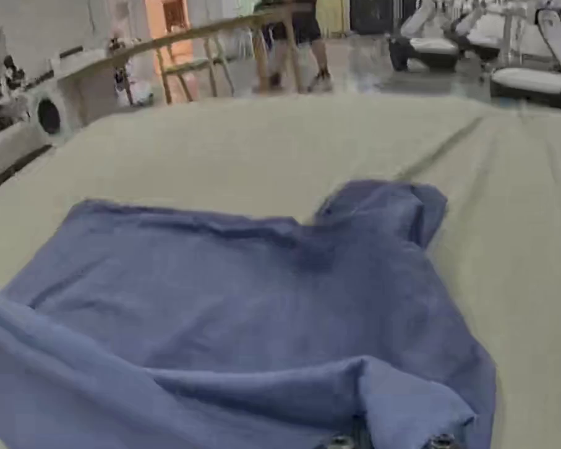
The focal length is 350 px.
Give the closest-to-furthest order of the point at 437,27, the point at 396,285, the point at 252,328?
the point at 396,285
the point at 252,328
the point at 437,27

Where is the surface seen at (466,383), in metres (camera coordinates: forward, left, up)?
(0.185, -0.115, -0.102)

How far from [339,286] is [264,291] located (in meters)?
0.07

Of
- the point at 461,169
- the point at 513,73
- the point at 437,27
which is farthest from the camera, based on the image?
the point at 437,27

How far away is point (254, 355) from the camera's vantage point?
260 millimetres

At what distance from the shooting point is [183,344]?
0.29 metres

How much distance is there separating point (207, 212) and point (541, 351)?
412mm

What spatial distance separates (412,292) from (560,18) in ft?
7.79

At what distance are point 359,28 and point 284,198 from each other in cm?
814.7

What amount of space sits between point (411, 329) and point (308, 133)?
20.56 inches

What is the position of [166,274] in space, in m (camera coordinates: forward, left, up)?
(0.378, 0.127, -0.050)

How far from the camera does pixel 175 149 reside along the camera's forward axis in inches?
29.82

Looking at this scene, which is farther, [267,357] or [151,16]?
[151,16]

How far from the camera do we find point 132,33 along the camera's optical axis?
6818 mm

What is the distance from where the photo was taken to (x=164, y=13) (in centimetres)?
689.3

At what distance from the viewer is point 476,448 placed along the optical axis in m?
0.16

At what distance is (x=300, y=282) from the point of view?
0.31m

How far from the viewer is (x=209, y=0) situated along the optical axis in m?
6.17

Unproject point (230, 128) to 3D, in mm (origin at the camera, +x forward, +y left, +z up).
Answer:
(801, 122, 217)

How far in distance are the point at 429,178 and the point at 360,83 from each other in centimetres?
300.1

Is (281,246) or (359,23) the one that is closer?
(281,246)

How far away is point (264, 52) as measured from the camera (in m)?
1.82

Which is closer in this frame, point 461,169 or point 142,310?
point 142,310
